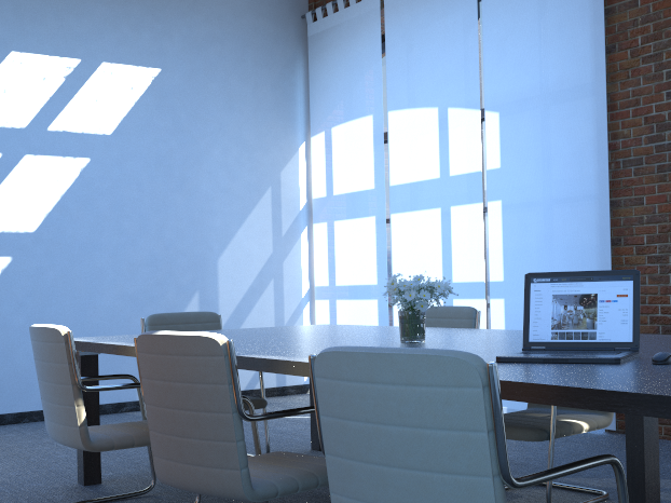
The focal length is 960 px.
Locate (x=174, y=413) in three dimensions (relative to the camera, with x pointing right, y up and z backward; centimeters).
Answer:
(-56, -56, -333)

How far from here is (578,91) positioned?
6651 millimetres

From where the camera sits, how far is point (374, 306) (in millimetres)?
8673

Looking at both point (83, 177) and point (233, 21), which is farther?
point (233, 21)

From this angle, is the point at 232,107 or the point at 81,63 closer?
the point at 81,63

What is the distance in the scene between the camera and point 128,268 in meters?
8.58

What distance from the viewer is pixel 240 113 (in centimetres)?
926

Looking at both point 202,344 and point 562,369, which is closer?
point 562,369

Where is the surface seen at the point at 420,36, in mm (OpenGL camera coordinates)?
(720, 1820, -8127)

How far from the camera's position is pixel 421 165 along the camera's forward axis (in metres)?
8.11

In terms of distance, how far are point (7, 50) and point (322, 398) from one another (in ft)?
21.9

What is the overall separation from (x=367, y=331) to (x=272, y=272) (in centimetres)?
428

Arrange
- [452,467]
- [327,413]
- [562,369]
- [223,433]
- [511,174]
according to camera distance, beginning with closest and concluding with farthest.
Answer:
[452,467] < [327,413] < [562,369] < [223,433] < [511,174]

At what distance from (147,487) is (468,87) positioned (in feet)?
13.4

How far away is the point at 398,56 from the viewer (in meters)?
8.38

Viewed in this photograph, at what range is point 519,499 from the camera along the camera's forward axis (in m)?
4.59

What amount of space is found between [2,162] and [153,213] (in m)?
1.36

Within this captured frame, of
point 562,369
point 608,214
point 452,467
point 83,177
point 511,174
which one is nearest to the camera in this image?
point 452,467

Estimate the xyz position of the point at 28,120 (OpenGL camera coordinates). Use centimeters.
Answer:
(-256, 109, -816)

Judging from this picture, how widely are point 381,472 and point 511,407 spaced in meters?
5.23

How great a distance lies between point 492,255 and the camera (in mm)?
7380

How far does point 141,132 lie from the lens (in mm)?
8704

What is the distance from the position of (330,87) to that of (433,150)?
5.62 feet
